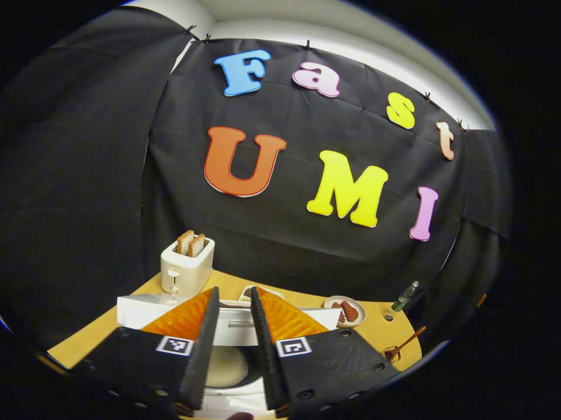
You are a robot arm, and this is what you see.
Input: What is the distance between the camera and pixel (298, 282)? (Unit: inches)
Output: Somewhere near 31.1 inches.
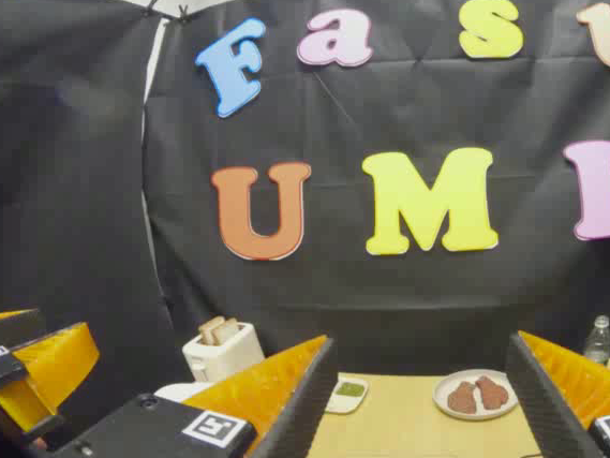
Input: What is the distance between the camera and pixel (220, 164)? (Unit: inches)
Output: Somewhere near 40.3 inches.
